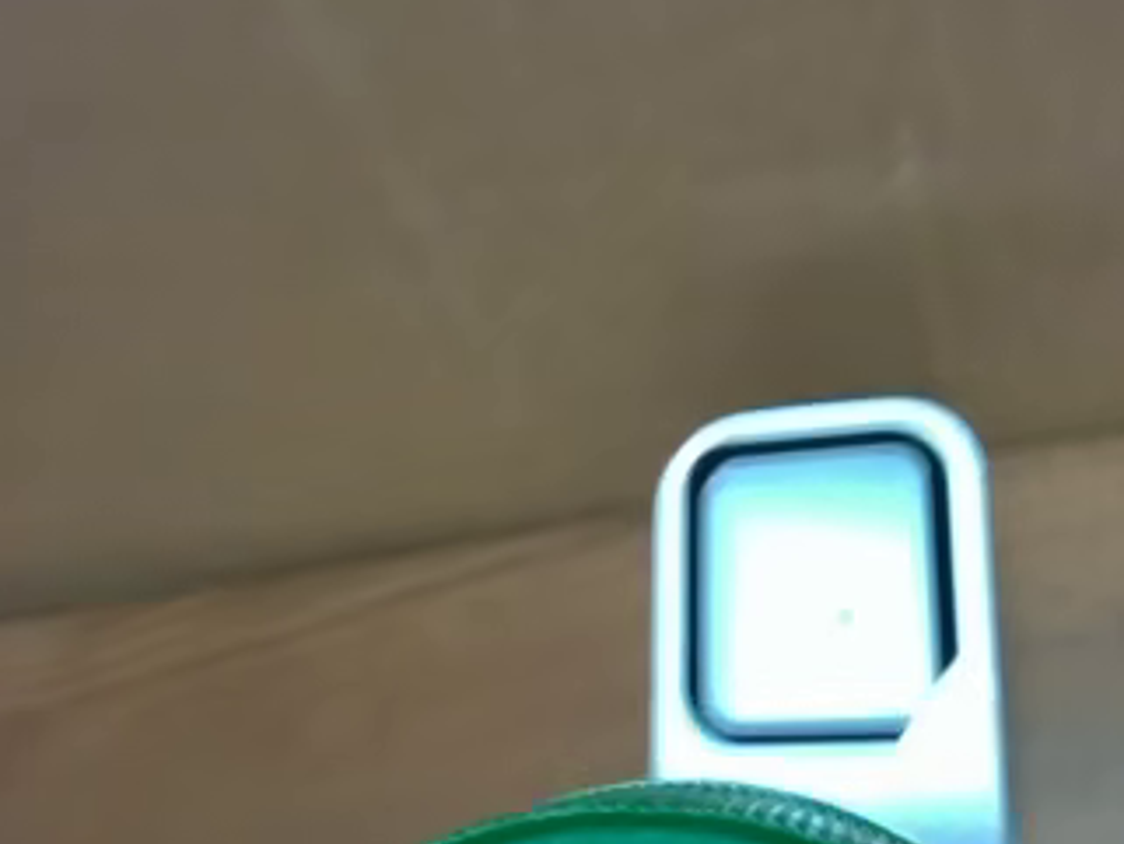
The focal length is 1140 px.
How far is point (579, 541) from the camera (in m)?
0.428
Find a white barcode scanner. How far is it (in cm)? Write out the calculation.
Pixel: (828, 684)
Edges: (656, 646), (996, 646)
Size in the image = 996 - 656 = 340 px
True size ≈ 8.8 cm
Depth = focal length * true size / size in the image = 1140 * 8.8 / 340 = 29.5 cm
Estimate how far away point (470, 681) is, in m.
0.407
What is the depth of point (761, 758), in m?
0.289
